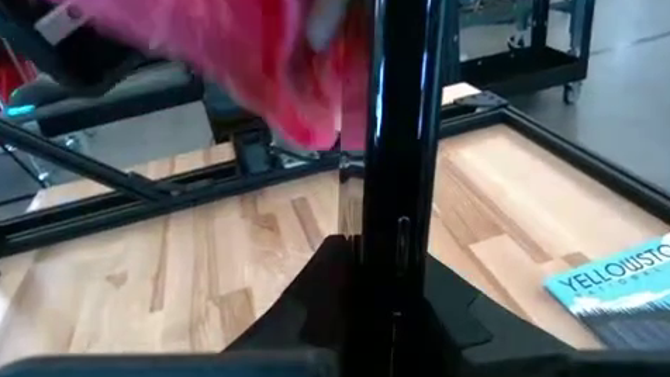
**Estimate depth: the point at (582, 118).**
255.3 cm.

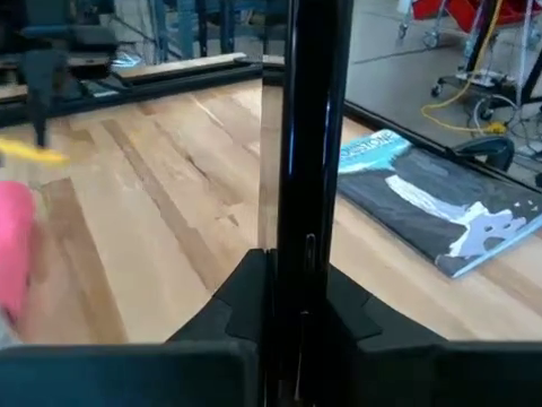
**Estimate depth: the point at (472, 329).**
28.3 cm.

